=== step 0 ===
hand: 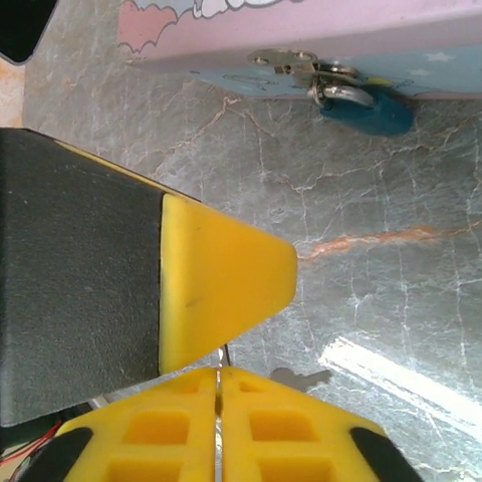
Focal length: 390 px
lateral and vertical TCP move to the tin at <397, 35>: 36 millimeters right and 75 millimeters up
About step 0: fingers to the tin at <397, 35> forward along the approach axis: 23 millimeters
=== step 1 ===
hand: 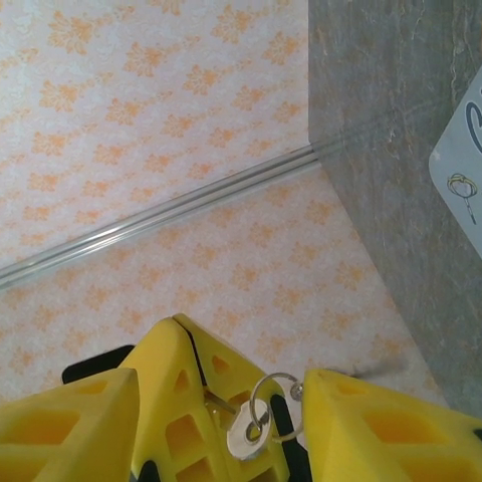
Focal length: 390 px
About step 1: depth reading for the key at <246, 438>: 111 millimeters
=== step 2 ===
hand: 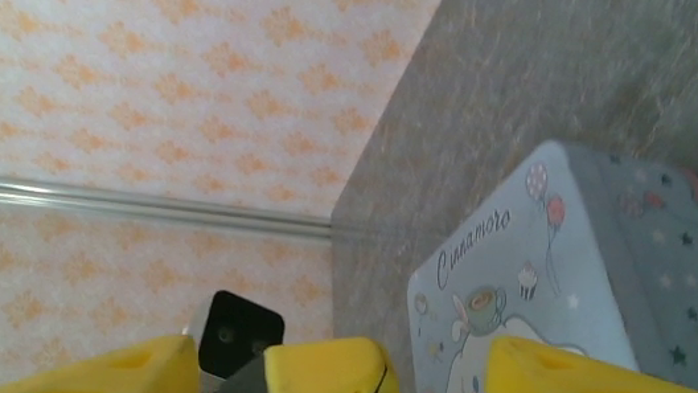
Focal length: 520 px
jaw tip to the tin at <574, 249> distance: 139 millimeters
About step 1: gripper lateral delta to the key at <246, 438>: 7 millimeters right
